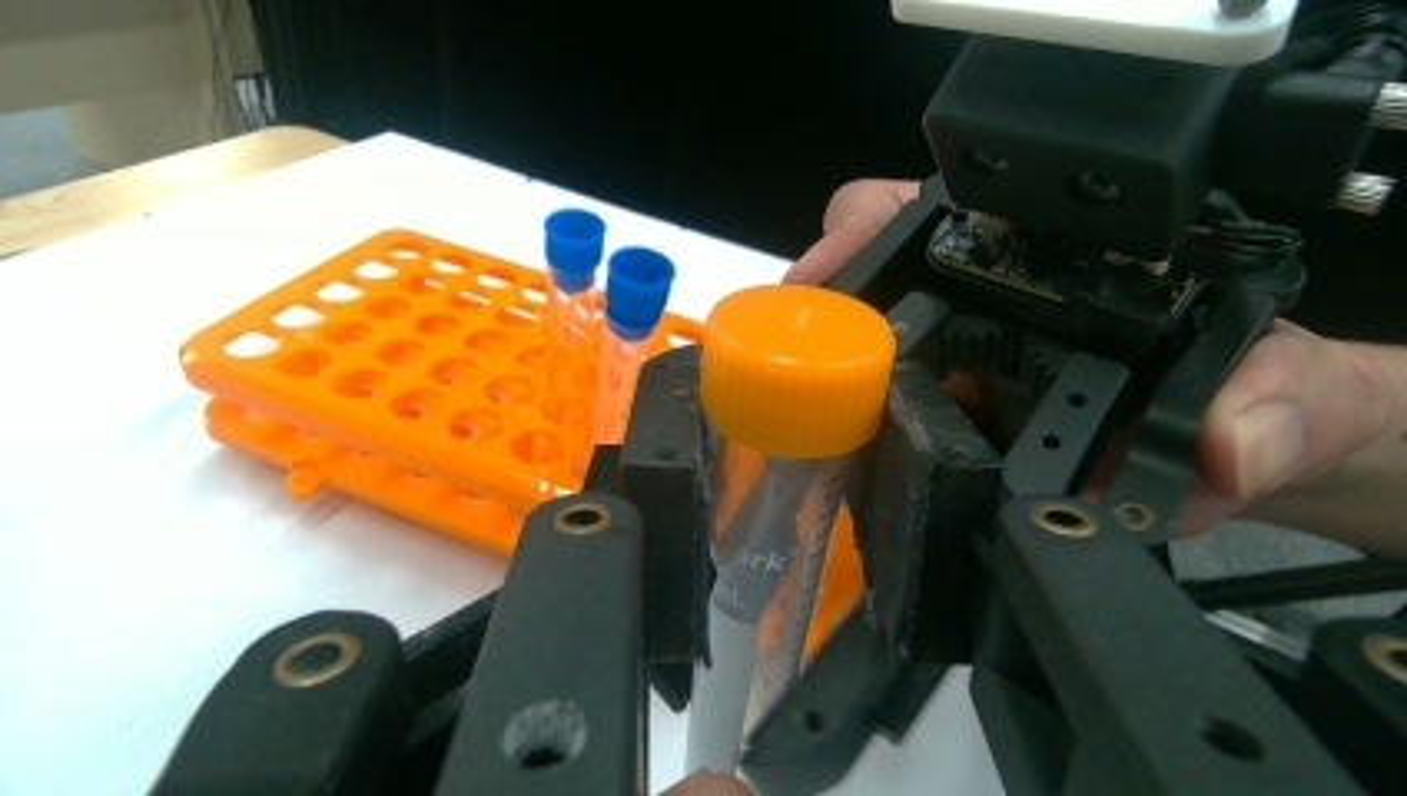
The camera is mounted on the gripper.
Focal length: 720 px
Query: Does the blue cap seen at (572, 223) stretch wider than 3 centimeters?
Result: No
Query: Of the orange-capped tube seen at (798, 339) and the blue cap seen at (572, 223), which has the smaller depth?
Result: The orange-capped tube is closest.
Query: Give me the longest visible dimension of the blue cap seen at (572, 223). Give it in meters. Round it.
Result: Looks like 0.02 meters.
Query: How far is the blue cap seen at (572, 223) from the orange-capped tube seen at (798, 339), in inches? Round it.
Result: The distance is about 5 inches.
